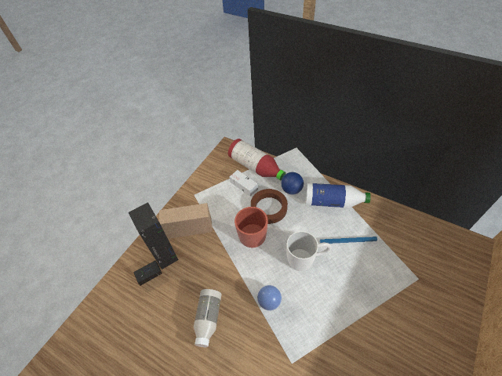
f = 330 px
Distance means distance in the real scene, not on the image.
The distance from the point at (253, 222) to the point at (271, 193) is 0.11 meters.
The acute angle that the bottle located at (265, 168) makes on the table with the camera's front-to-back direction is 46 degrees.
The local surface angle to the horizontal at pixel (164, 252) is 90 degrees.
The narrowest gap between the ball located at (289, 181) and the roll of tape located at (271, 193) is 0.01 meters.
